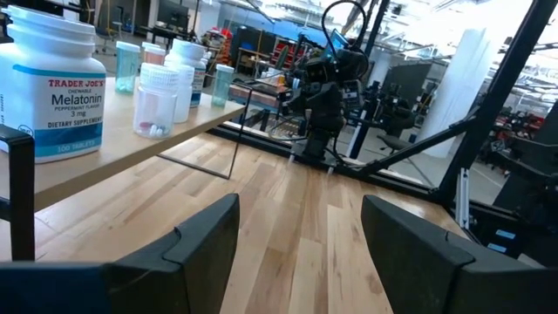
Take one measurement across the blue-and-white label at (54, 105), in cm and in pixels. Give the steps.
Physical span ≈ 5.1 cm
Edges: (49, 156), (58, 71)
Span in the image = √((58 − 49)² + (156 − 71)²) = 85 px
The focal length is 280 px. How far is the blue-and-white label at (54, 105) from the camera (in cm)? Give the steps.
Distance from the camera = focal length × physical span ÷ span in the image = 280 × 5.1 ÷ 85 = 16.8 cm
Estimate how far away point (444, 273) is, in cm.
6.2
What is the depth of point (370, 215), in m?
0.098
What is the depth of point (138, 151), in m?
0.221
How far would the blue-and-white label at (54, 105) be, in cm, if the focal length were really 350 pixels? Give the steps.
Distance from the camera = focal length × physical span ÷ span in the image = 350 × 5.1 ÷ 85 = 21.0 cm
